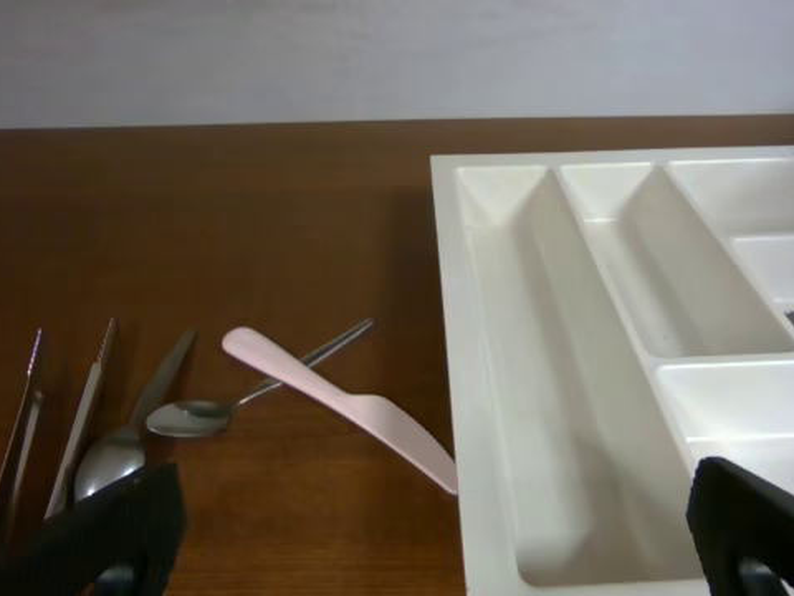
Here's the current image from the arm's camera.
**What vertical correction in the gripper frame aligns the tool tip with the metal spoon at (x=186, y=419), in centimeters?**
10.7 cm down.

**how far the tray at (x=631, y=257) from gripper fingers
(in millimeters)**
343 mm.

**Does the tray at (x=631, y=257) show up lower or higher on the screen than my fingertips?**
Higher.

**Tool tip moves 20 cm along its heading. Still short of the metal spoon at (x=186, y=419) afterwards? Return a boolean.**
False

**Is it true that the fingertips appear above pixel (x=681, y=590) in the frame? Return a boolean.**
True.

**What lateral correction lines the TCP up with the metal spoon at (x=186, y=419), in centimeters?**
13.2 cm to the left.

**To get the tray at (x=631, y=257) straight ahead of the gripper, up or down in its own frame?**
Down.

